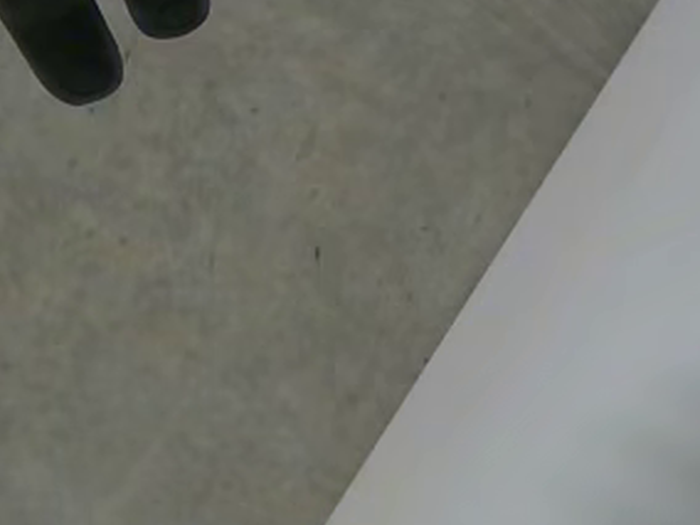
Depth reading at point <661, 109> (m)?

0.511 metres

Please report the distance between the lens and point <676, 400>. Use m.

0.320 metres

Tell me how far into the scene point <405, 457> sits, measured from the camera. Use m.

0.553 metres

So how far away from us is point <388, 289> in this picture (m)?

0.633 metres

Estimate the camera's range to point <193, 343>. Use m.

0.617 metres

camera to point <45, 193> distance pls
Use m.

0.602 metres

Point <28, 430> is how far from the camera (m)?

0.606 metres

